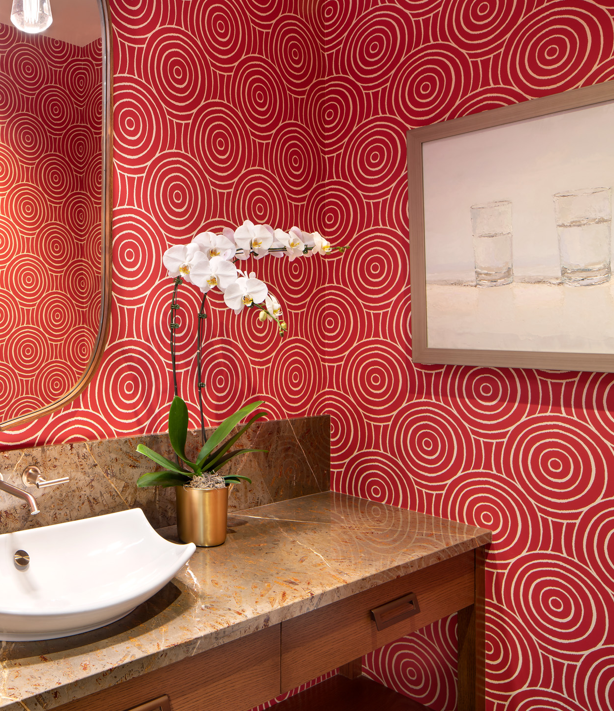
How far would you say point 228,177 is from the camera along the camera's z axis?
1.89 m

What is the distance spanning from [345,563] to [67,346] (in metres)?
0.83

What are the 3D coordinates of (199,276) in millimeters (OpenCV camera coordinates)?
(-254, -188, 1534)

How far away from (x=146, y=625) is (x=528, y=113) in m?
1.44

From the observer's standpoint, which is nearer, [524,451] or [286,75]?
[524,451]

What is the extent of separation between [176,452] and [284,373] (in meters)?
0.55

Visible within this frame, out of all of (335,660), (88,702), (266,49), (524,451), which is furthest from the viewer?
(266,49)

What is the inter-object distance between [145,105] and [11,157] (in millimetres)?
401

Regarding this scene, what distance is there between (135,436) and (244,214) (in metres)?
0.73

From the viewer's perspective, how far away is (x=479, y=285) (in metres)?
1.69

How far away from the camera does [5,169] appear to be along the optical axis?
146 cm

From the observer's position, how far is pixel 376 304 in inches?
78.9

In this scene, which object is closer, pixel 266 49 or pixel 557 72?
pixel 557 72

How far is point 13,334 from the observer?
1483mm

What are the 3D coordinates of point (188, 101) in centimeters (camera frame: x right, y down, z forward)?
(-33, -71, 179)

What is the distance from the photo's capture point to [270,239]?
1.59m

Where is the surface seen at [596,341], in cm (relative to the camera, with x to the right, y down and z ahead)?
(68, -3, 147)

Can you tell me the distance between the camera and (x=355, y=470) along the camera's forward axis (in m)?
2.09

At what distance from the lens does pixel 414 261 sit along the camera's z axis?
1850 millimetres

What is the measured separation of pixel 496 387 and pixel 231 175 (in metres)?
0.98

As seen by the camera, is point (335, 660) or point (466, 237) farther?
point (466, 237)

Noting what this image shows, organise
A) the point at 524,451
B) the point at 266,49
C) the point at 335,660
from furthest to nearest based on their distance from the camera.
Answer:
the point at 266,49, the point at 524,451, the point at 335,660

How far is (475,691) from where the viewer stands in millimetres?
1713
